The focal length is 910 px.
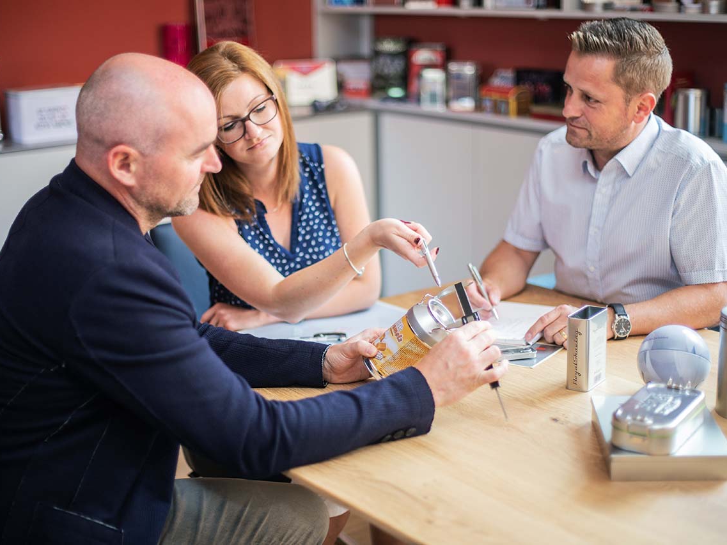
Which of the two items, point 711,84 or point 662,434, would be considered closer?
point 662,434

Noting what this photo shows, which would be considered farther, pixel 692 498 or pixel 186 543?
pixel 186 543

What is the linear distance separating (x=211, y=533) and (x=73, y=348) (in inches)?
19.2

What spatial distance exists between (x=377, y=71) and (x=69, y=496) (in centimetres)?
347

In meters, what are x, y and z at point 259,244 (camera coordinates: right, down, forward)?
(-0.26, -0.07, 2.26)

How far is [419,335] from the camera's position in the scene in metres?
1.57

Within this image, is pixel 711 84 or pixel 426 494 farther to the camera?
pixel 711 84

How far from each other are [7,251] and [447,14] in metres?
3.15

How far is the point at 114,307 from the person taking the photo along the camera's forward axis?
4.24 feet

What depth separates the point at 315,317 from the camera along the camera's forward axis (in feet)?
7.10

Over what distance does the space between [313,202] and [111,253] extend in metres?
1.07

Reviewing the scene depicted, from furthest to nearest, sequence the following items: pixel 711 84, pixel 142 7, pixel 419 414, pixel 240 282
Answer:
1. pixel 142 7
2. pixel 711 84
3. pixel 240 282
4. pixel 419 414

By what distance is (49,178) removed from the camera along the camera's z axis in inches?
141

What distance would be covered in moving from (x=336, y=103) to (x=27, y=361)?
10.1ft

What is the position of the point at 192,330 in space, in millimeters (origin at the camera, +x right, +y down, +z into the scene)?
(-254, 87, 1354)

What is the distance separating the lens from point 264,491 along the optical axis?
1662 mm

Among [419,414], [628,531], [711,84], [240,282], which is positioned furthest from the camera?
[711,84]

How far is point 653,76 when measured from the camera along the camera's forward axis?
2.16 meters

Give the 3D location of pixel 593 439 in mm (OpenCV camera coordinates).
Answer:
(366, 267, 1451)

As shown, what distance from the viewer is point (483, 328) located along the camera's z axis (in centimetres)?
156

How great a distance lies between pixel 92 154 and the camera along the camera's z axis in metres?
1.42

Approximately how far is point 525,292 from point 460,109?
191cm

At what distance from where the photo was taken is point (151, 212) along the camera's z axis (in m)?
1.47
